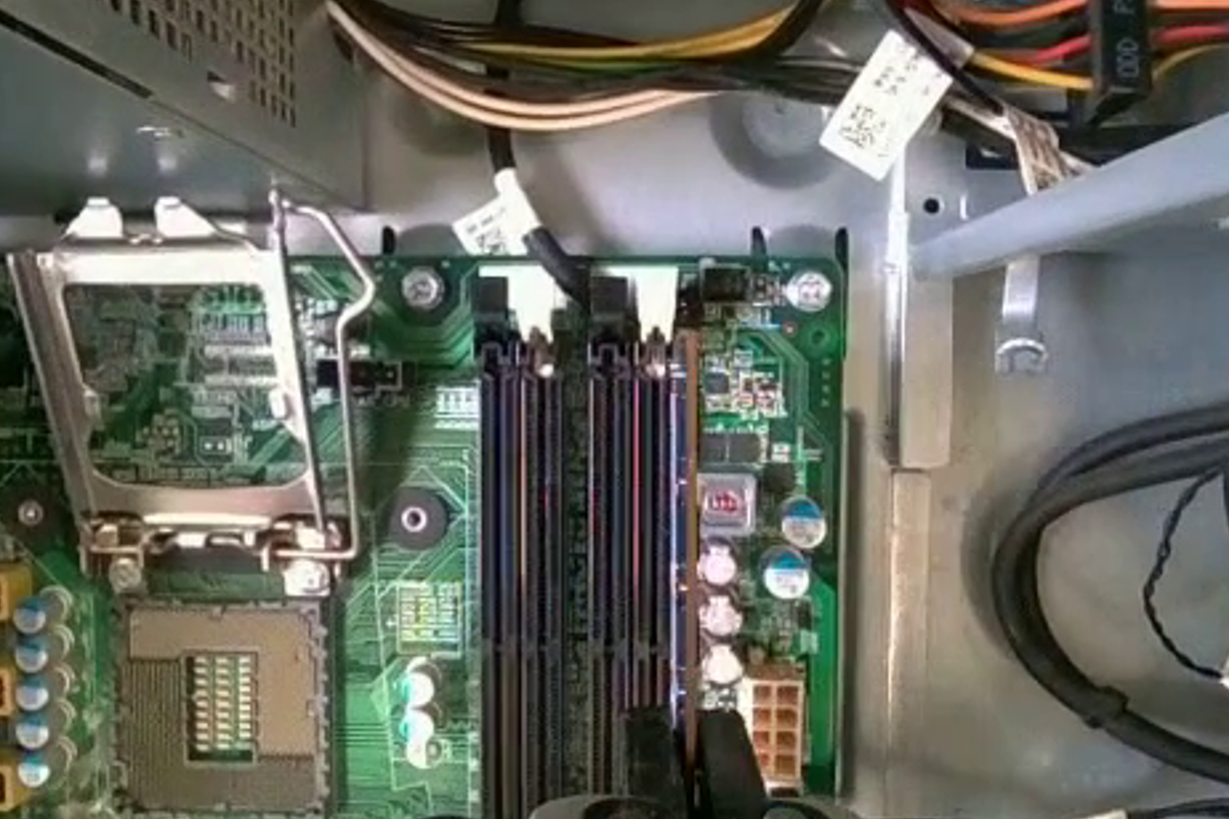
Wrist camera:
estimated depth of the empty CPU socket (inches): 8
